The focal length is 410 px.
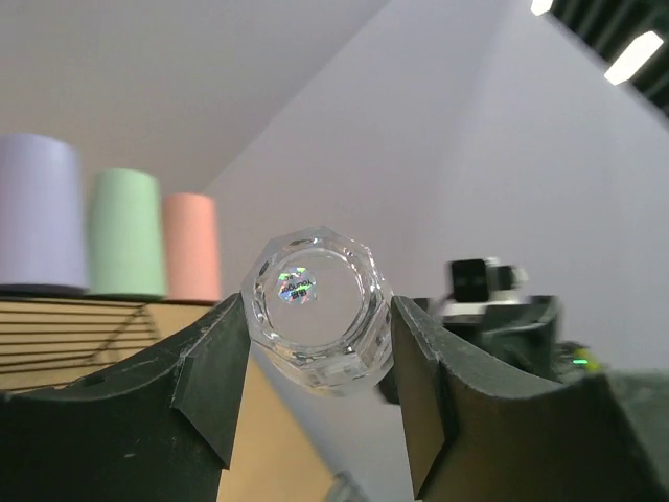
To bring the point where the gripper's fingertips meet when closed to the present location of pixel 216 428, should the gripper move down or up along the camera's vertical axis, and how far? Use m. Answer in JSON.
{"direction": "down", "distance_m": 0.028}

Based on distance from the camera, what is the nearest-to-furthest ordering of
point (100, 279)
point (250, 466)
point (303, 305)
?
point (303, 305)
point (100, 279)
point (250, 466)

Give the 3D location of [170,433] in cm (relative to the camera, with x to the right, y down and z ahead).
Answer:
(-3.2, 3.3, 7.7)

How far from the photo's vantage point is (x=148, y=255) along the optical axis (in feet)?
1.339

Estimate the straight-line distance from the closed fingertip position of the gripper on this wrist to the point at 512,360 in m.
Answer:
0.174

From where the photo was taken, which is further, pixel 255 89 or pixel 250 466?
pixel 255 89

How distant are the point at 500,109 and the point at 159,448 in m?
0.866

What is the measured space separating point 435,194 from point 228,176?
1.663 ft

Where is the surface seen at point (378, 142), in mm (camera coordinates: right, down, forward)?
(90, -246, 882)

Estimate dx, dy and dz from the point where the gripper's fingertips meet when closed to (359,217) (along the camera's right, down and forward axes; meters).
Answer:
(0.054, -0.104, 0.755)

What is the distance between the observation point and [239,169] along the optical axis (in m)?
1.003

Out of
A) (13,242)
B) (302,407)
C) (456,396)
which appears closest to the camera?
(456,396)

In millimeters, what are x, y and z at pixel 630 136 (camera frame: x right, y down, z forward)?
(526, -216, 725)

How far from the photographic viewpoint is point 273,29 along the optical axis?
74.9 centimetres

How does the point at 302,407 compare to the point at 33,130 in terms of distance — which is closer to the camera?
the point at 33,130

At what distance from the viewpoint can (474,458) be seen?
6.2 centimetres

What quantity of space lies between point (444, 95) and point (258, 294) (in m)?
0.810

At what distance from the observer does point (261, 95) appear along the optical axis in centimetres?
88.2

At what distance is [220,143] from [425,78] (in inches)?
18.55

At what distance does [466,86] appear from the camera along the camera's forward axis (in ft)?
2.671

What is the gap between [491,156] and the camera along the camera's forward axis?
2.638 feet

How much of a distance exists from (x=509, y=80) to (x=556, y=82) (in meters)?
0.083

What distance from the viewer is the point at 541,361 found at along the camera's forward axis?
289 mm

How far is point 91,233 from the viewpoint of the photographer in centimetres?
38.8

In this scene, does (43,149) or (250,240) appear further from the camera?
(250,240)

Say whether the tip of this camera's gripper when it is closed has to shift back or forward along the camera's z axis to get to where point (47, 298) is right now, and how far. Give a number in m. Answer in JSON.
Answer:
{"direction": "forward", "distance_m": 0.196}

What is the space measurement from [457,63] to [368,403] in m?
0.739
